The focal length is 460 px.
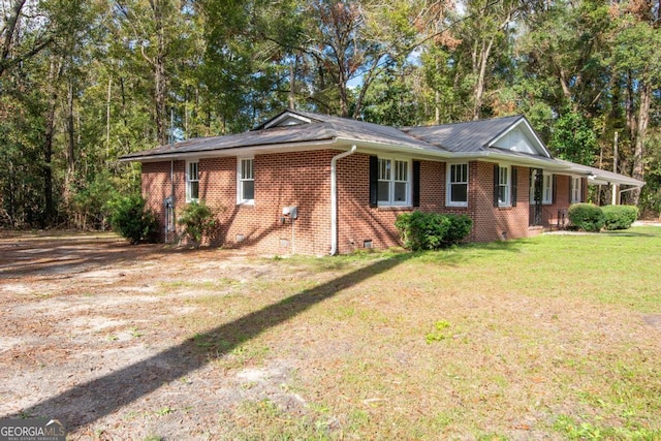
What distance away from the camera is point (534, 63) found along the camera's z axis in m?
34.6

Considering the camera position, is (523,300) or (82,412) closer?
(82,412)

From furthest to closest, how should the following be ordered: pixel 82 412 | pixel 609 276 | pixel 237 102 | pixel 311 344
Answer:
pixel 237 102 → pixel 609 276 → pixel 311 344 → pixel 82 412

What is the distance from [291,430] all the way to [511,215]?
14.4 meters

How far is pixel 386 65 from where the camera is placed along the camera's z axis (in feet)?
89.0

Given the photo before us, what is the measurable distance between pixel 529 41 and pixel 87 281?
30901 millimetres

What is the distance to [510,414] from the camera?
3184 mm

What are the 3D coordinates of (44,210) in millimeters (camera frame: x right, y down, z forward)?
(-14333, -518, 22953)

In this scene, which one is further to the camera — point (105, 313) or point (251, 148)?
point (251, 148)

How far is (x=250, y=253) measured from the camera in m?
12.0

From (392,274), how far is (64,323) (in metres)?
5.39

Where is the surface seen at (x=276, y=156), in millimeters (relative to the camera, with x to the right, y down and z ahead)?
(-1421, -1678, 11984)

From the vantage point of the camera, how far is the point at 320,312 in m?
5.89

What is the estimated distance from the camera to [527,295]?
680 cm

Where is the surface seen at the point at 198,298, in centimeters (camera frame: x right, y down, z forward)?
(-193, 115, 671)

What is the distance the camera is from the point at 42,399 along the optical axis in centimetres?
335

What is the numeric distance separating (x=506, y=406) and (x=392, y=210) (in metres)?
9.57

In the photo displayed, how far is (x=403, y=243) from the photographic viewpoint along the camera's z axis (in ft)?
41.3

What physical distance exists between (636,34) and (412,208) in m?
23.9

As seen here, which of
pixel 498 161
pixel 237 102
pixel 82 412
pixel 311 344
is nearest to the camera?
pixel 82 412

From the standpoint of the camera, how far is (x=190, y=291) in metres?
7.23

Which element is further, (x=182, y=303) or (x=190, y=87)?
(x=190, y=87)

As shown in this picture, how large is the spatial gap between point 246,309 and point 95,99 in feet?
104
